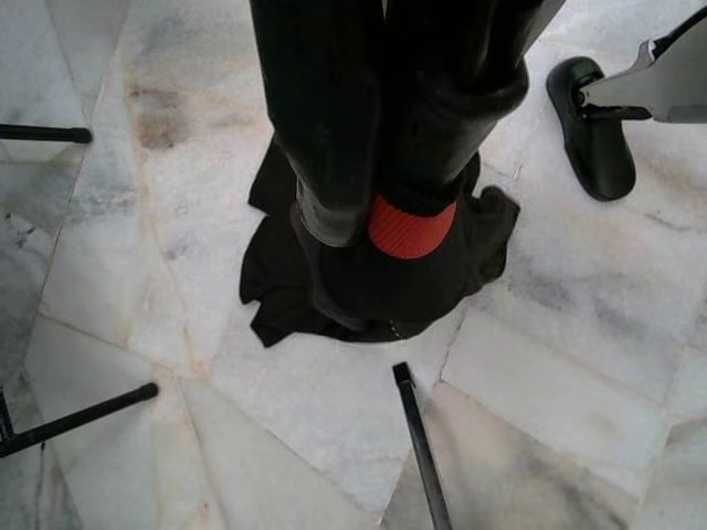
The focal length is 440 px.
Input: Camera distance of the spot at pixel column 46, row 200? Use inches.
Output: About 26.4 in
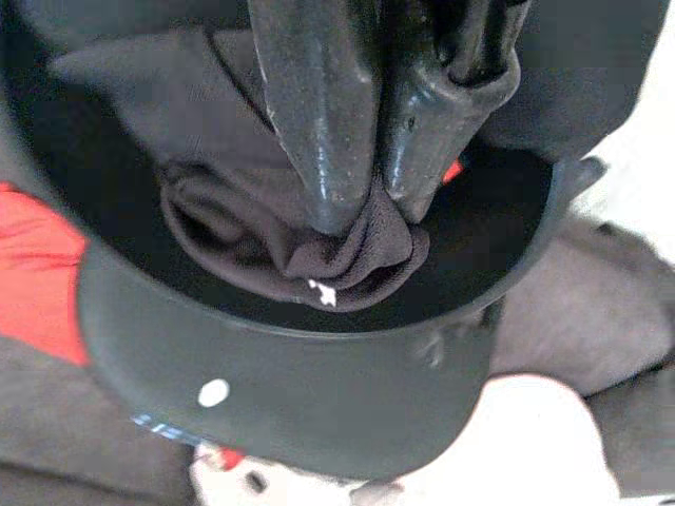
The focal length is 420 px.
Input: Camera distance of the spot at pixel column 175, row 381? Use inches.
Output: About 14.4 in
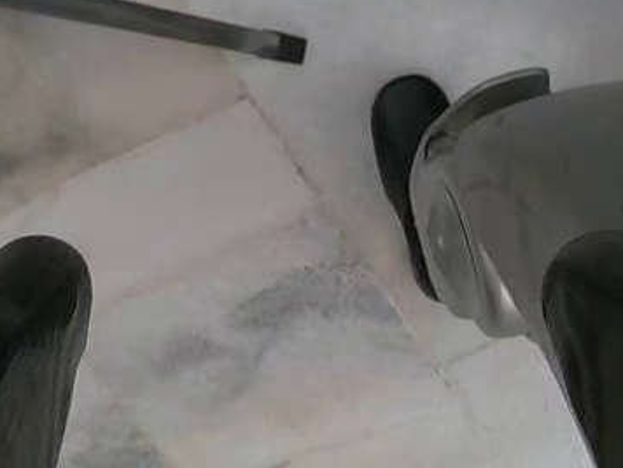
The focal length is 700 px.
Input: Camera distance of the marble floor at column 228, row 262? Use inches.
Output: About 23.8 in
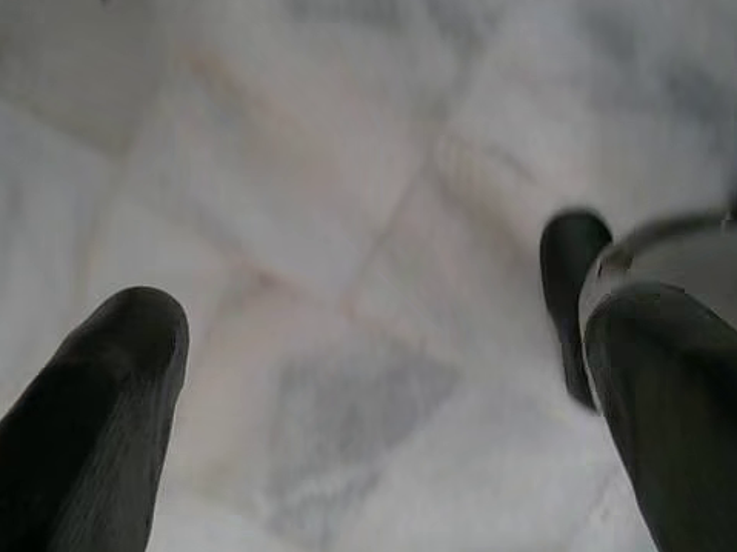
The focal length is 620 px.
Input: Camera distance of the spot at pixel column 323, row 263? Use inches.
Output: About 22.7 in
